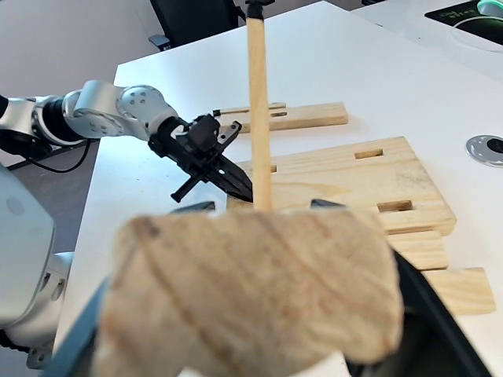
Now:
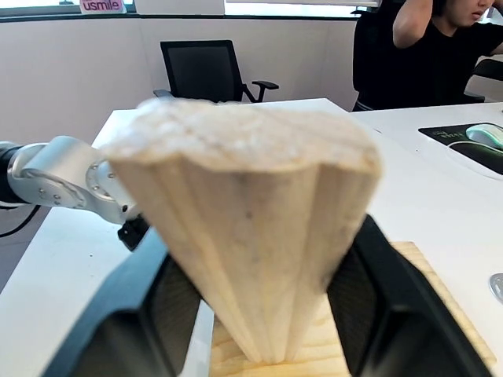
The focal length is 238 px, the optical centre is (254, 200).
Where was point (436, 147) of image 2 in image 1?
[441, 29]
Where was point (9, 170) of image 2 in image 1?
[64, 115]
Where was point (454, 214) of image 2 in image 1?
[448, 91]
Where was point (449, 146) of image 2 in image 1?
[456, 26]
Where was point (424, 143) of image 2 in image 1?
[428, 28]
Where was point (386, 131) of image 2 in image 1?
[389, 24]
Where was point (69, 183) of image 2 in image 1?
[107, 114]
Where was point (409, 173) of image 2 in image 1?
[408, 62]
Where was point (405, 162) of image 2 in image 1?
[406, 51]
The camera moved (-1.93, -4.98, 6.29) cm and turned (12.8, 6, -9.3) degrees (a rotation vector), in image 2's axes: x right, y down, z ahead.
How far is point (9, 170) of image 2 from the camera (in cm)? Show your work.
Match in image 1: (64, 115)
Lens distortion: small
With the camera's turn undone = (64, 115) rotated by (-12.8, -6, 9.3) degrees = (48, 135)
Disparity in x = 48 − 9 = 39 px
Pixels from centre = 48 − 254 = -206 px
Depth = (focal length × move right − pixels from centre × move ahead) ÷ disparity = (238 × (-1.93) − (-206) × 6.29) ÷ 39 = (-459.34 − (-1295.74)) ÷ 39 = 836.4 ÷ 39 = 21.4 cm
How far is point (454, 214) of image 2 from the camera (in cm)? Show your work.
Match in image 1: (448, 91)
Lens distortion: small
With the camera's turn undone = (448, 91) rotated by (-12.8, -6, 9.3) degrees = (409, 181)
Disparity in x = 409 − 454 = -45 px
Pixels from centre = 409 − 254 = 155 px
Depth = (focal length × move right − pixels from centre × move ahead) ÷ disparity = (238 × (-1.93) − 155 × 6.29) ÷ (-45) = (-459.34 − 974.95) ÷ (-45) = -1434.29 ÷ (-45) = 31.9 cm
